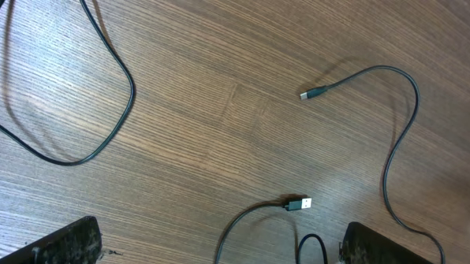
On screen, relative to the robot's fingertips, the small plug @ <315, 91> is higher.
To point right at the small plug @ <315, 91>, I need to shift 9.6 cm right and 0.1 cm up.
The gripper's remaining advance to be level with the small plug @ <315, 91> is 19.9 cm.
